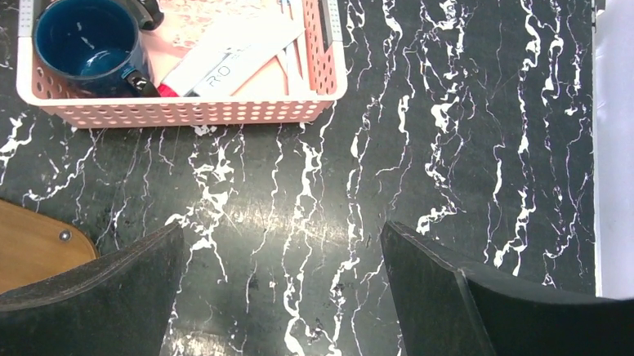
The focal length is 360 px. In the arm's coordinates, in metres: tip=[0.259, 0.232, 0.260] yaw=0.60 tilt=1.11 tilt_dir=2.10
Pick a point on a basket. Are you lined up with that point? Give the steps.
Basket: at (266, 106)
Going straight down, the gripper lands at: (246, 250)
Error right in the picture ≈ 0.016 m
Error up in the picture ≈ 0.142 m
Picture right, in the arm's axes = (cos(yaw), sin(yaw)) = (cos(0.60), sin(0.60)) = (0.825, 0.565)
Picture up, in the arm's axes = (-sin(yaw), cos(yaw)) = (-0.565, 0.825)
Move = error right * picture right + error up * picture up = 0.016 * (0.825, 0.565) + 0.142 * (-0.565, 0.825) = (-0.067, 0.126) m
Goal = tip + move = (0.259, 0.232) + (-0.067, 0.126) = (0.192, 0.358) m
Length of the move = sqrt((-0.067)^2 + 0.126^2) = 0.143 m
Lined up (within 0.02 m)? 0.143 >= 0.02, so no
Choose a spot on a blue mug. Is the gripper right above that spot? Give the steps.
Blue mug: at (87, 37)
Going straight down, the gripper lands at: (246, 250)
Error right in the picture ≈ -0.168 m
Error up in the picture ≈ 0.213 m
Picture right, in the arm's axes = (cos(yaw), sin(yaw)) = (cos(0.60), sin(0.60)) = (0.825, 0.565)
Picture up, in the arm's axes = (-sin(yaw), cos(yaw)) = (-0.565, 0.825)
Move = error right * picture right + error up * picture up = -0.168 * (0.825, 0.565) + 0.213 * (-0.565, 0.825) = (-0.259, 0.081) m
Goal = tip + move = (0.259, 0.232) + (-0.259, 0.081) = (0.000, 0.313) m
Length of the move = sqrt((-0.259)^2 + 0.081^2) = 0.271 m
Lined up (within 0.02 m)? 0.271 >= 0.02, so no
